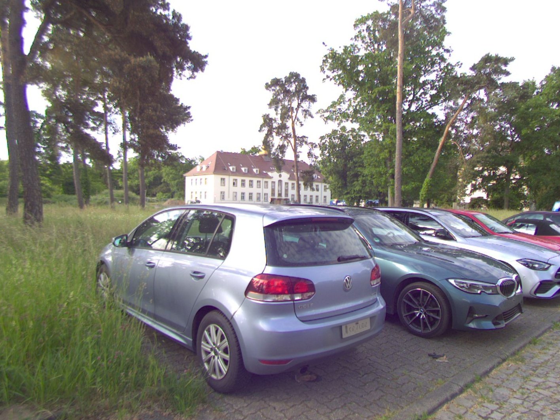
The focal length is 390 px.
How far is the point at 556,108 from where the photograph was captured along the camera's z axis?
171 feet

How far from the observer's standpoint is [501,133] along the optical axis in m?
55.2

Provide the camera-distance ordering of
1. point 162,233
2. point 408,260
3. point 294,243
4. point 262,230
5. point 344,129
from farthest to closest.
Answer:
point 344,129 > point 408,260 > point 162,233 > point 294,243 > point 262,230

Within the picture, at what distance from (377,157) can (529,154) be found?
27.6 m

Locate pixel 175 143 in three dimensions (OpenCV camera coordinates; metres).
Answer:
(-13.22, -8.09, 49.73)

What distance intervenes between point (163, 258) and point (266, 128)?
57764 millimetres

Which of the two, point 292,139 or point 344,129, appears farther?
point 344,129

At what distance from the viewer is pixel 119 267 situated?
465cm

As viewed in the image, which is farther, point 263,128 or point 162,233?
point 263,128

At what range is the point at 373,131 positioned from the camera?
49.7 meters

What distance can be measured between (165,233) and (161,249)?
18 cm

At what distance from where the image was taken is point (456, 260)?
4687 mm

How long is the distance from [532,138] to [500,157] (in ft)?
23.9

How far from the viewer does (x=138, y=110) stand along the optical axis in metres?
9.04

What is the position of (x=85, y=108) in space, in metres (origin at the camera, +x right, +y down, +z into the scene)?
(-5.51, -2.77, 11.18)

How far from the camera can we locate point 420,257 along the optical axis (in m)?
4.76

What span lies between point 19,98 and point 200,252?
9855 millimetres

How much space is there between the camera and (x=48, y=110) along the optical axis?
10.4 m

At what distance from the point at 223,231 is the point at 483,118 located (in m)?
49.8

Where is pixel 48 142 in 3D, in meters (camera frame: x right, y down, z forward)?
(-6.07, -1.70, 10.35)

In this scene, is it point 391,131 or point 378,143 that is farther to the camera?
point 378,143

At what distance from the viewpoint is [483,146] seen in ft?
159

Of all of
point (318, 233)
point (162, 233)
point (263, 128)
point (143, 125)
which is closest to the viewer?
point (318, 233)
